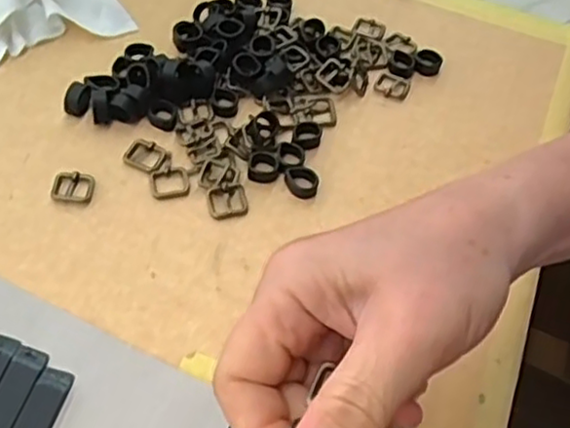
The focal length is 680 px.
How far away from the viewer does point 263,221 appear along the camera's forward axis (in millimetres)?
388

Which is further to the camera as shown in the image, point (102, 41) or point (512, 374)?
point (102, 41)

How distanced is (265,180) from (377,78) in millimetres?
123

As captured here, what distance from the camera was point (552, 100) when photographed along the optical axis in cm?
47.3

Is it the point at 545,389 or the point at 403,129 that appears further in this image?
the point at 545,389

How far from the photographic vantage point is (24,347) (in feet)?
1.077

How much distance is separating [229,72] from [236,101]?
23 millimetres

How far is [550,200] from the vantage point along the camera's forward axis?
0.257 meters

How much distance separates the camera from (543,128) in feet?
1.508

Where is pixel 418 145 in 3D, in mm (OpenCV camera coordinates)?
(84, -43, 430)

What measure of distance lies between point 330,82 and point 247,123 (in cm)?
7.2

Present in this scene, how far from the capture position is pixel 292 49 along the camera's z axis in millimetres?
460

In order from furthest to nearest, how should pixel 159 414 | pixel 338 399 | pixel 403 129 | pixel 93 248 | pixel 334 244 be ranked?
pixel 403 129 → pixel 93 248 → pixel 159 414 → pixel 334 244 → pixel 338 399

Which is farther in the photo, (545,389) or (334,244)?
(545,389)

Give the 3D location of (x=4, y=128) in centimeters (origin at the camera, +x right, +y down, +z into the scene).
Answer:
(-17.0, -5.2, 40.6)

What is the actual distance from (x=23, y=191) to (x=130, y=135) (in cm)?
7.1

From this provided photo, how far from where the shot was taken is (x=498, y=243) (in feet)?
0.777

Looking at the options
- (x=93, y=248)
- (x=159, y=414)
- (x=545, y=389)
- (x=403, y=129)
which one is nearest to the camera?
(x=159, y=414)

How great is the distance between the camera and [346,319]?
0.767 feet

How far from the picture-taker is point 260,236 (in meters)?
0.382

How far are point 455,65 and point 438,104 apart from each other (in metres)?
0.042

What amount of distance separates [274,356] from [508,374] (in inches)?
6.38

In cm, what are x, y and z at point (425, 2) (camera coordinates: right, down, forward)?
(10.8, -16.3, 52.2)
